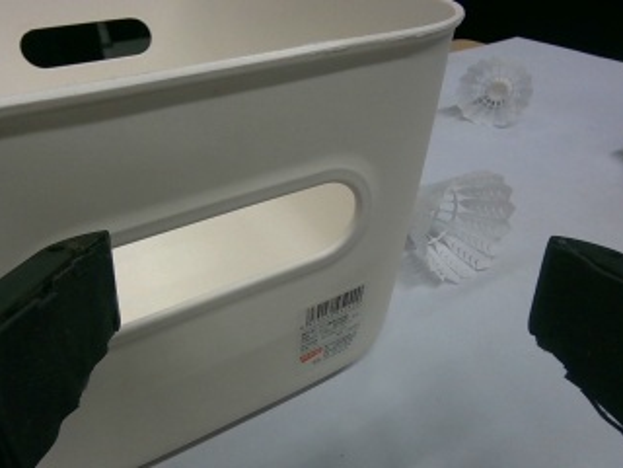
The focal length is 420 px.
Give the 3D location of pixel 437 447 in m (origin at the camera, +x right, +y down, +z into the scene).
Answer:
(0.051, 0.087, 0.175)

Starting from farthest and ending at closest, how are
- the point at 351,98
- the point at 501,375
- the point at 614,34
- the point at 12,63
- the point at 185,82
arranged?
the point at 614,34 > the point at 12,63 > the point at 501,375 > the point at 351,98 > the point at 185,82

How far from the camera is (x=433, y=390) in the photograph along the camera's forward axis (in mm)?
195

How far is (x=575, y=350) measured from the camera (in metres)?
0.084

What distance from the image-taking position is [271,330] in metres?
0.143

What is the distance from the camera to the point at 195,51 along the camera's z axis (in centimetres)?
30.3

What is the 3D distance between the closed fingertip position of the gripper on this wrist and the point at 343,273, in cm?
3.4

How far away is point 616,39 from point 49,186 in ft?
3.399

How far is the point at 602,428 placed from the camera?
0.185 meters

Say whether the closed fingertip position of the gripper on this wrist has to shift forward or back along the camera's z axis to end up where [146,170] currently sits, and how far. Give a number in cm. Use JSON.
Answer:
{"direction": "back", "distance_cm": 2.6}

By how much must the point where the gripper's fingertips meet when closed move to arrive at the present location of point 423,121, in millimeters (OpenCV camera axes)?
(32, -42, 17)

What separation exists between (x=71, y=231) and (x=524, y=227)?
28.3 cm

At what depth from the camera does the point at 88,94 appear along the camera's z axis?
0.238 feet

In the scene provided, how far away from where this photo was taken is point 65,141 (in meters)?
0.076

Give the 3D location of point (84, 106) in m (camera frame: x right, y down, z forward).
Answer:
(-0.041, -0.023, 0.074)

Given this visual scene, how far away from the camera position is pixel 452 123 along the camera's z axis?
0.414 metres

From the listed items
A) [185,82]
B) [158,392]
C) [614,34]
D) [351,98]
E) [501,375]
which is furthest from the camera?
[614,34]

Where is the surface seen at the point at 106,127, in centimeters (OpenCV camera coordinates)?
(-3.9, -2.0, 7.8)

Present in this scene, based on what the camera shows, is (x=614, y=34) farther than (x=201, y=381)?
Yes

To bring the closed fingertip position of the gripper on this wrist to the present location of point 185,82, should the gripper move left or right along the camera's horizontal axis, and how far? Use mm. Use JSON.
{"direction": "left", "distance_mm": 27}

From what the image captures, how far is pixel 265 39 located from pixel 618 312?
0.219 m

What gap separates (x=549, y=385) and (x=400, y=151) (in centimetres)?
14.3

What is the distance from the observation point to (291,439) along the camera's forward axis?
175mm

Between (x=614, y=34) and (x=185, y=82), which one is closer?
(x=185, y=82)

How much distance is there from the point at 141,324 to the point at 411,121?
0.096 m

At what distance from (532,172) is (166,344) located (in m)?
0.324

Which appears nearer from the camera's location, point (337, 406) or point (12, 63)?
point (337, 406)
